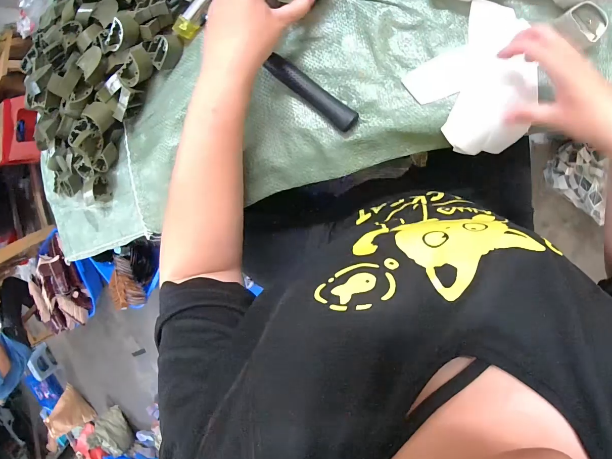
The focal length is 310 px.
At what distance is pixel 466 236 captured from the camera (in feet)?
0.746

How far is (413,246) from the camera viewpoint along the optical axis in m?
0.242

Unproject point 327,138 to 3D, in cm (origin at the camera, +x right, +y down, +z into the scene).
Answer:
(2.1, -10.0, 33.3)

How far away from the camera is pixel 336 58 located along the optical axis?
0.308m

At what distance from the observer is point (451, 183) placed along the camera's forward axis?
19.48 inches

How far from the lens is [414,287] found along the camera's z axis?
0.211m

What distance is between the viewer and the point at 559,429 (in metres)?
0.100

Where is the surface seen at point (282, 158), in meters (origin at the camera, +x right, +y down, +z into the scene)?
(-0.029, -0.081, 0.355)

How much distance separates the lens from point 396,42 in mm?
289

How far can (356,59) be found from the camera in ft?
0.999

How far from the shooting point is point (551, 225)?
970 millimetres

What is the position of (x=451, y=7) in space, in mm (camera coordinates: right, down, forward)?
(144, -258, 259)
